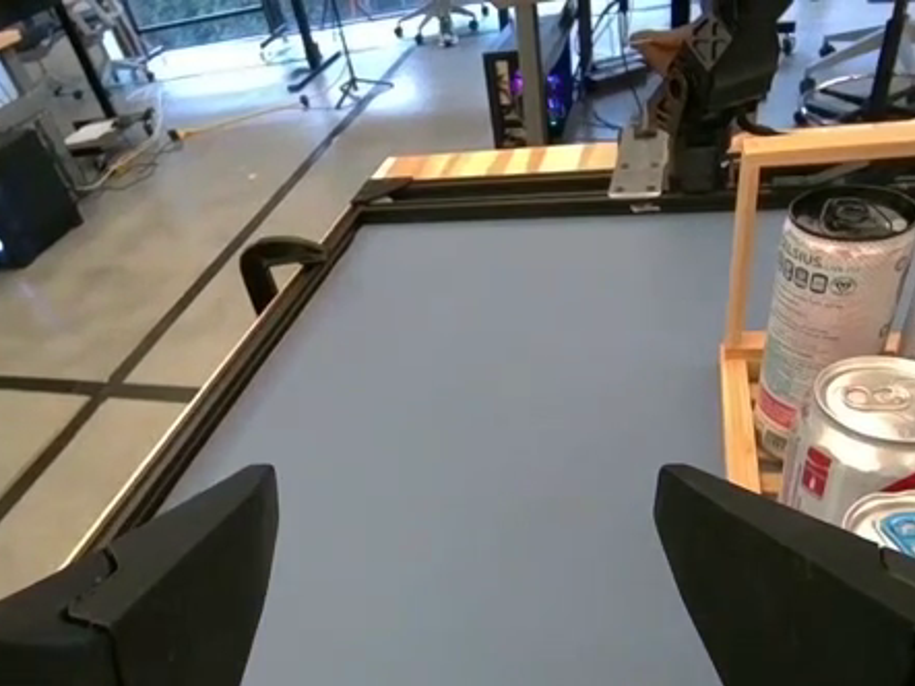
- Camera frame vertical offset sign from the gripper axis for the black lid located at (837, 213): up
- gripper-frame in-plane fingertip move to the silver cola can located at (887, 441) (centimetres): right: 18.0 and down: 5.8
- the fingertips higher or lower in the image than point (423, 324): lower
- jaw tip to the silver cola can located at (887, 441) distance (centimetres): 23.6
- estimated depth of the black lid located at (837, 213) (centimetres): 33.3
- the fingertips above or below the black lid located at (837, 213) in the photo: below
